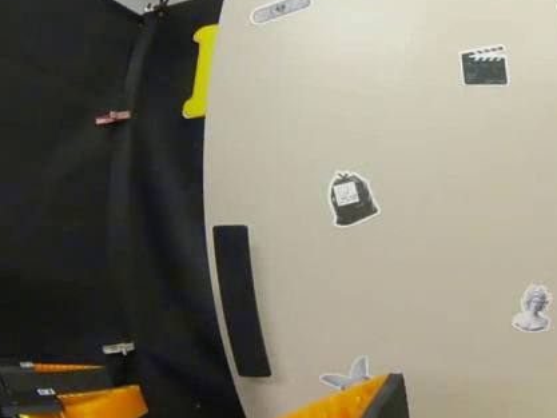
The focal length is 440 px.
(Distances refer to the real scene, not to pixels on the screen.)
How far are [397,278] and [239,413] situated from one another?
0.828m

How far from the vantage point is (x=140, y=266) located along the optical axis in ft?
3.574

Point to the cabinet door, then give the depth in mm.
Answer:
(402, 226), 327 mm

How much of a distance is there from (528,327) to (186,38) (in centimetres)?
118.2

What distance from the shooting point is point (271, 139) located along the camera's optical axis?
0.358m

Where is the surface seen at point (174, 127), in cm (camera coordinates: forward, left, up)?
(110.4, 29.2, 22.4)

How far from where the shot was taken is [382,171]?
33.2 centimetres

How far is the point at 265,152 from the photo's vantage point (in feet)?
1.178

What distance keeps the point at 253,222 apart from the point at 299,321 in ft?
0.321

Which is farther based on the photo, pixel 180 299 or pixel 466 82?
pixel 180 299

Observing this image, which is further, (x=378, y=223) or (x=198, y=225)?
(x=198, y=225)

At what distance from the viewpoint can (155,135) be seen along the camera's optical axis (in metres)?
1.128

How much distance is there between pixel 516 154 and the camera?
300mm

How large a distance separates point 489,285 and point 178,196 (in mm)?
877

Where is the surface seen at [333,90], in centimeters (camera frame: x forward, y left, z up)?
(34.5, -4.1, 11.1)

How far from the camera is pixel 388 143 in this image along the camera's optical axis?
33.2cm

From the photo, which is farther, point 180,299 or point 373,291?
point 180,299

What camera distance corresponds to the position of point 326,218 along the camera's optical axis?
0.344 metres
